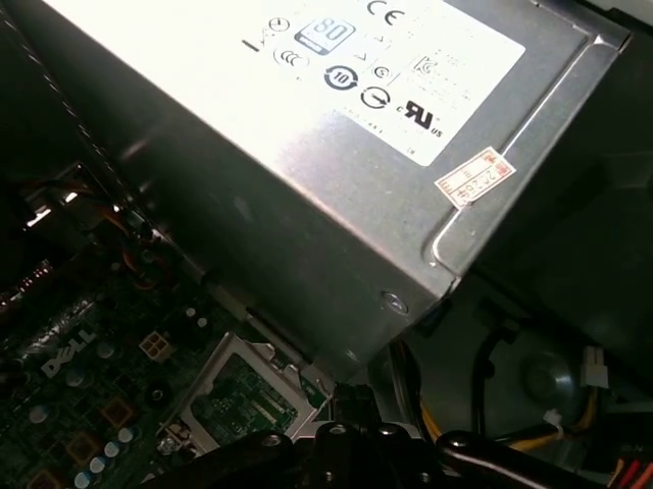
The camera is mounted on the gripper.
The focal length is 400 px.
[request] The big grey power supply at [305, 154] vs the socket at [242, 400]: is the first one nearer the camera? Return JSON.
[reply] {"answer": true}
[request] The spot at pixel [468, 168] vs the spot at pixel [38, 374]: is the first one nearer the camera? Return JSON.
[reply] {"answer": true}
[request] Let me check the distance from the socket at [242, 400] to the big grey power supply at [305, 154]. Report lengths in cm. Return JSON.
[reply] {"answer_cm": 14.8}
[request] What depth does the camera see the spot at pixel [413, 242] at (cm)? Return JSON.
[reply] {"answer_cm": 6.7}
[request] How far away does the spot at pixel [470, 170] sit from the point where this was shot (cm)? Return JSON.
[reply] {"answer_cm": 7.4}
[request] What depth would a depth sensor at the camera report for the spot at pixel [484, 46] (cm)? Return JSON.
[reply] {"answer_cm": 8.7}
